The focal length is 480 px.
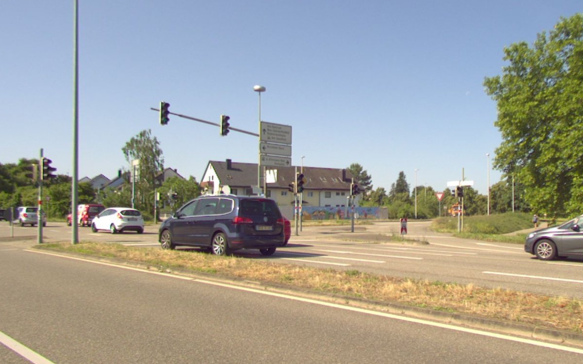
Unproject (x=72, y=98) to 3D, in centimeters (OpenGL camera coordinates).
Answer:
(-740, 278, -1765)

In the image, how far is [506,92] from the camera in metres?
30.2

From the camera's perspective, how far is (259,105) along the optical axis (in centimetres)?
4442

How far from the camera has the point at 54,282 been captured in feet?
32.7

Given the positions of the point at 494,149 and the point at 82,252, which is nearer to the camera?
the point at 82,252

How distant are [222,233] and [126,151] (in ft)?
211

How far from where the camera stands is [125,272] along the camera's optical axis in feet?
36.2

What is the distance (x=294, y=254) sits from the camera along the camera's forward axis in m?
15.1

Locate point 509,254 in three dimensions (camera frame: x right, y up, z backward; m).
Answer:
(7.71, -2.51, -16.30)

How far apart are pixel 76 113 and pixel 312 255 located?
31.6 ft

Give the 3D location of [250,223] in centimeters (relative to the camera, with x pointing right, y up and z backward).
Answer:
(-107, -111, -1326)

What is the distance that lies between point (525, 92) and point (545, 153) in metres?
4.07

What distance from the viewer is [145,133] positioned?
7226 cm

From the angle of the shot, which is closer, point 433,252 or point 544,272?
point 544,272

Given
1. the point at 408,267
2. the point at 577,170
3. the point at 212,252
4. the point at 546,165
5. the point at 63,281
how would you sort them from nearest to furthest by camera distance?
the point at 63,281
the point at 408,267
the point at 212,252
the point at 577,170
the point at 546,165

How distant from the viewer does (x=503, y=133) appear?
1315 inches

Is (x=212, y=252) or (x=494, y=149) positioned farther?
(x=494, y=149)

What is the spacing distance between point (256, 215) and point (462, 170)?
25.3 metres

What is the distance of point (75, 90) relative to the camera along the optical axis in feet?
58.0

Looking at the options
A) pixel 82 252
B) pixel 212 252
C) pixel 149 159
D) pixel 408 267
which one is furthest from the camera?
pixel 149 159

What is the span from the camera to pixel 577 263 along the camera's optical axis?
12896mm

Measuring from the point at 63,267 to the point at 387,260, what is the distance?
8.19 m

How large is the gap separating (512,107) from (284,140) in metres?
14.4
